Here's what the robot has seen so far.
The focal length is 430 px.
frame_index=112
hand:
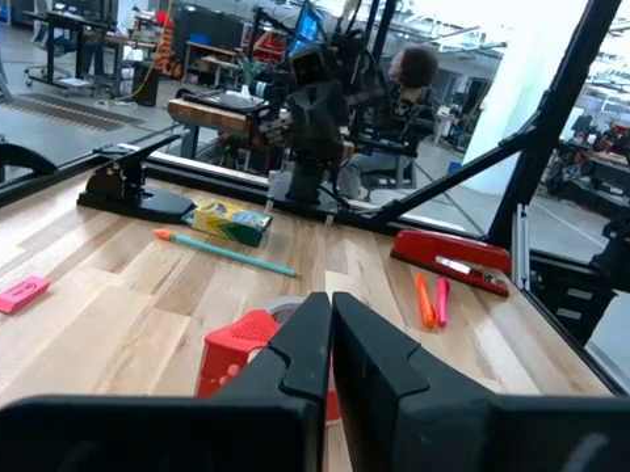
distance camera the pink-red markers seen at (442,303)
55.1 centimetres.
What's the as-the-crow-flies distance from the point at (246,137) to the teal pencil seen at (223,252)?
129.8 centimetres.
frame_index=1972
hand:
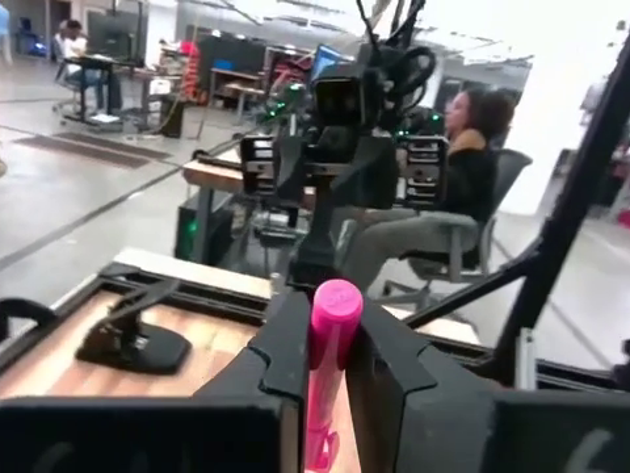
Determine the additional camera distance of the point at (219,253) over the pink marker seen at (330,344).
221.1 centimetres.
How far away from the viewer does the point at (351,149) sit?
37.7 centimetres.
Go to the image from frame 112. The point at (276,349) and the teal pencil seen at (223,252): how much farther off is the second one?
45.9 centimetres.
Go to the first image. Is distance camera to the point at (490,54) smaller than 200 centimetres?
No.
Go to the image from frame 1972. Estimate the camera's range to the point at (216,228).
210.4 centimetres.
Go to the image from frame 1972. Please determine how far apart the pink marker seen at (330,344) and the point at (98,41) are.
610.9 centimetres.
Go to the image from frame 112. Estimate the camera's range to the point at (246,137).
174.6 centimetres.
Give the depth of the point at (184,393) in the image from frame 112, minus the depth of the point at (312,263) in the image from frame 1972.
-39.2 centimetres.
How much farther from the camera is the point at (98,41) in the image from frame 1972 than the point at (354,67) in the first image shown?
437.3 centimetres.
